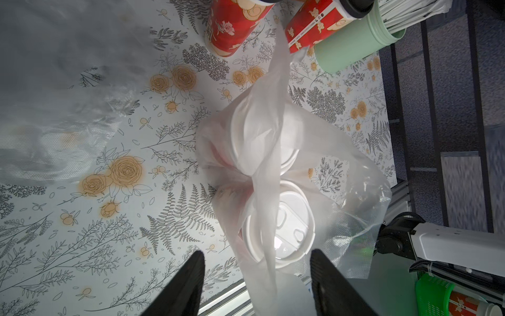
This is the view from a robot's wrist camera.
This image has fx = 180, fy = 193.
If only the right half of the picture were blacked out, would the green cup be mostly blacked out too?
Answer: yes
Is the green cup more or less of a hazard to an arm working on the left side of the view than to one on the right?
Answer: less
